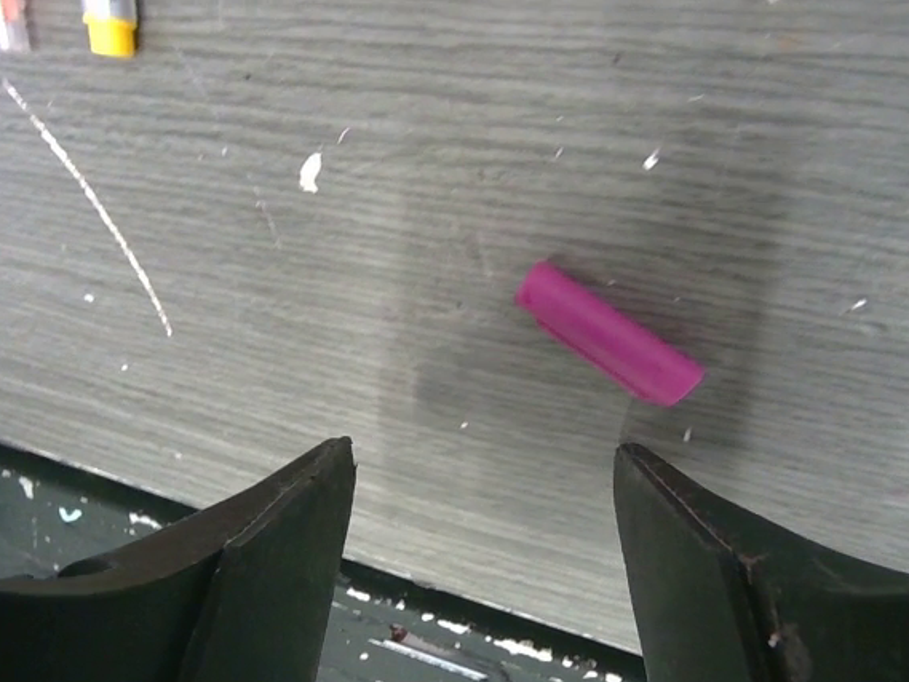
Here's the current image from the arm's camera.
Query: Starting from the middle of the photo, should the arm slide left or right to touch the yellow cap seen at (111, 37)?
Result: left
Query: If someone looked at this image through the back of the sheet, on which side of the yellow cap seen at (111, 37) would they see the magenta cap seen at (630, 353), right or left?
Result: left
